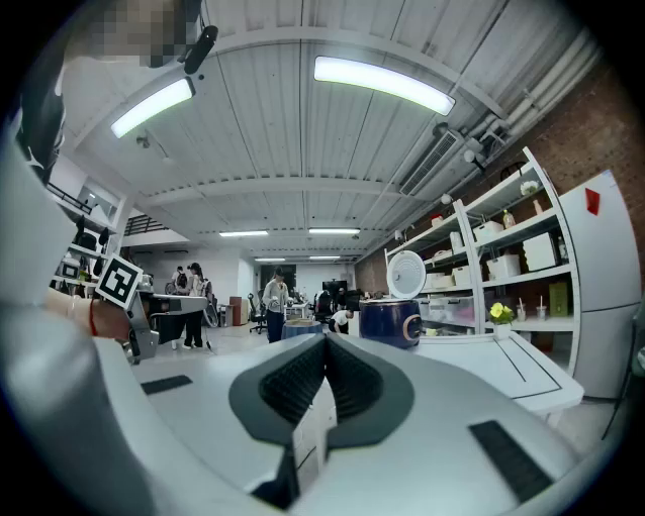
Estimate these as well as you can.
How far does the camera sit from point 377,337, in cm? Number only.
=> 57
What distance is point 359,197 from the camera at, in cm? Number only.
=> 285
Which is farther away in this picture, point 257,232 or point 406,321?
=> point 257,232
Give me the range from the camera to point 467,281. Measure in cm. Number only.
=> 132
